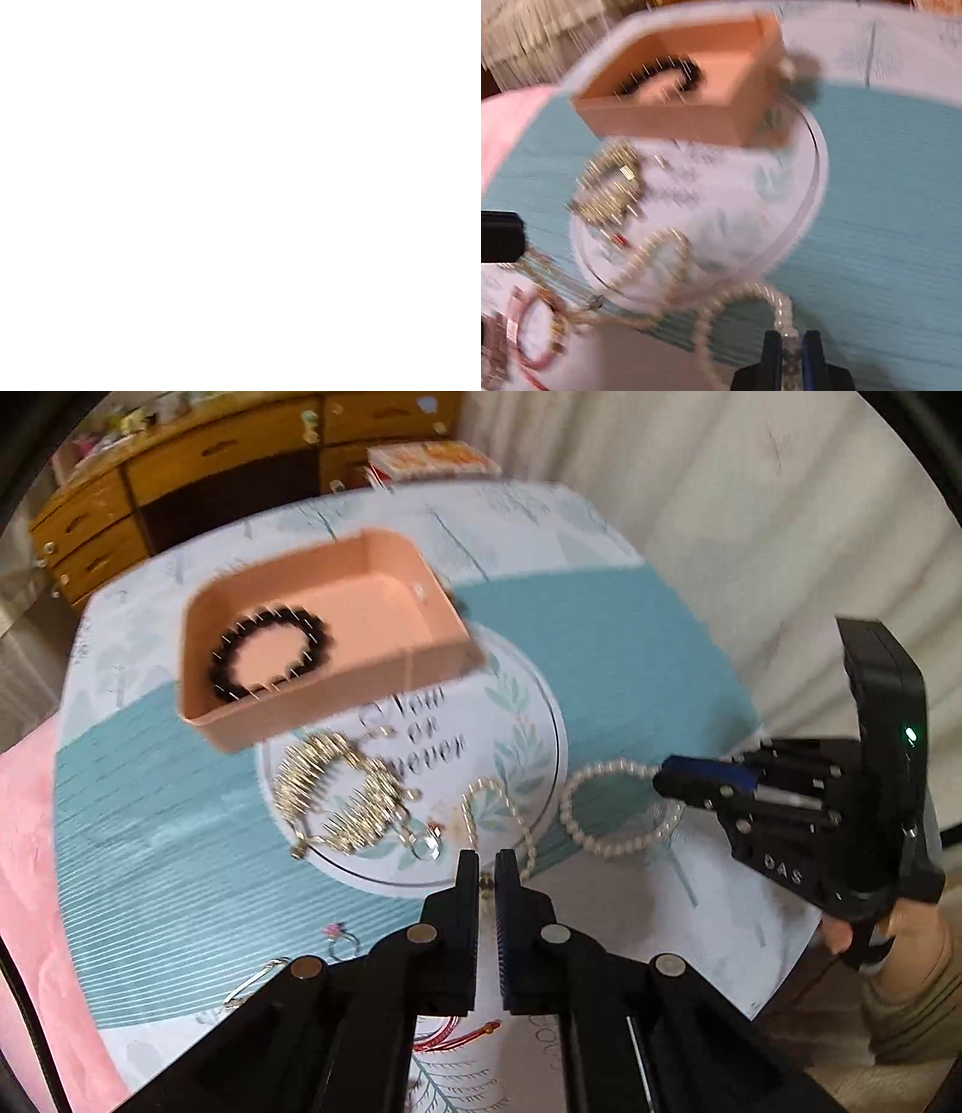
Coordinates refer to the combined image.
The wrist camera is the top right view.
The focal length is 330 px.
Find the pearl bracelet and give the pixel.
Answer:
[736,309]

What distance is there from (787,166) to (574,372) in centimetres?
20.0

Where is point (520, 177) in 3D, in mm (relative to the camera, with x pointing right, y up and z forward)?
(-240, 32, 332)

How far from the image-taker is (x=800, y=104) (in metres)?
0.246

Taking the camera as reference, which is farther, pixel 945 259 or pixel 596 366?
pixel 596 366

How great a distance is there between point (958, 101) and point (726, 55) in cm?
22.4

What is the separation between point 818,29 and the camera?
0.314 meters

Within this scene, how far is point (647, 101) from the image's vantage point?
0.230 metres

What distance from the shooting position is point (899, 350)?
0.128 m

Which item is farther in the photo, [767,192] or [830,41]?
[830,41]

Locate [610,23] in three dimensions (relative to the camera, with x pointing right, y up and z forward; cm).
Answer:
(-48.8, 71.9, 115.5)

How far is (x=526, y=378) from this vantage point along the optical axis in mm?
188

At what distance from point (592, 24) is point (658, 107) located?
1.286 m

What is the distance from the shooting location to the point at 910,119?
0.209 metres

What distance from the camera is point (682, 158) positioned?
24.8 centimetres

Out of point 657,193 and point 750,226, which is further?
point 657,193

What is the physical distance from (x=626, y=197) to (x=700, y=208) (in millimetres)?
60

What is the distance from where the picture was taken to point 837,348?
0.140 meters
